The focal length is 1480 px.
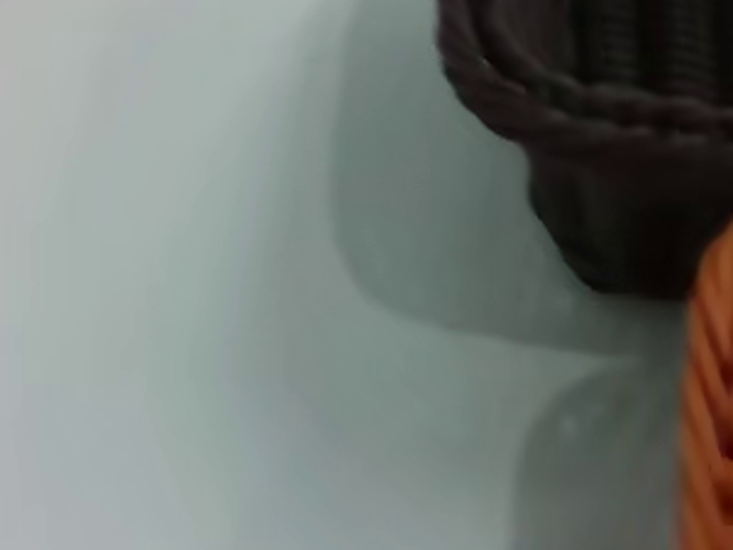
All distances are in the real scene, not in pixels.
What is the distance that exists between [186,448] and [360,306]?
0.063 metres

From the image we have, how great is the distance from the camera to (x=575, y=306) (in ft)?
1.307

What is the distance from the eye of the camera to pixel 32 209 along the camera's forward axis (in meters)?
0.424

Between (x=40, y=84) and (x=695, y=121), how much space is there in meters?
0.217

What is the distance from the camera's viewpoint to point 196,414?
1.220 ft

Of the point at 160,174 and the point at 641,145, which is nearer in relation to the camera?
the point at 641,145

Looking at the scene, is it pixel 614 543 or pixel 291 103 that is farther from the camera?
pixel 291 103

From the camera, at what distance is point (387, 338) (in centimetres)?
39.0

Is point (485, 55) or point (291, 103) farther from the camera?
point (291, 103)

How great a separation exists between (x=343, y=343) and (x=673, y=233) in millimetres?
89

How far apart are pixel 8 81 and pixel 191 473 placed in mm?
162

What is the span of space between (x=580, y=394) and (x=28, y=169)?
17.4 centimetres

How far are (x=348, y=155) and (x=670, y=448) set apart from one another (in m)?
0.135

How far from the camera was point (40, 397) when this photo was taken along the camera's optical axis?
376mm

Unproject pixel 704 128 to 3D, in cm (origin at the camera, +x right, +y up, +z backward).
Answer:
(7.6, 3.3, -33.2)

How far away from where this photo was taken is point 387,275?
0.405m

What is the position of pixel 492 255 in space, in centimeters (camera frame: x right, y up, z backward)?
(3.5, 0.5, -41.2)

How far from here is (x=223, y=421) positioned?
37.0 centimetres

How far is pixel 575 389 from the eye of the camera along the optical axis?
1.248 feet

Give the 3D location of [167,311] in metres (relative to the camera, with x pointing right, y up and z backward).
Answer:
(-0.053, -0.010, -0.395)

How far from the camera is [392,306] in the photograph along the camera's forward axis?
0.397 meters
